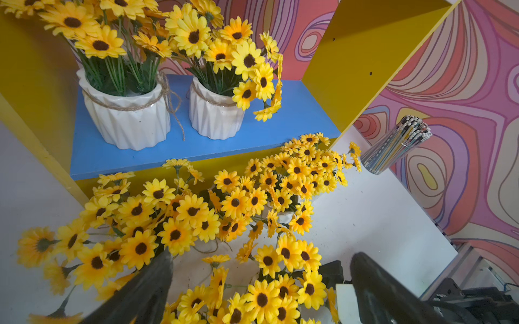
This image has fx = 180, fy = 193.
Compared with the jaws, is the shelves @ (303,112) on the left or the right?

The shelves @ (303,112)? right.

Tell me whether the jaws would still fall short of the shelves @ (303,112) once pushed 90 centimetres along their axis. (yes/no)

No

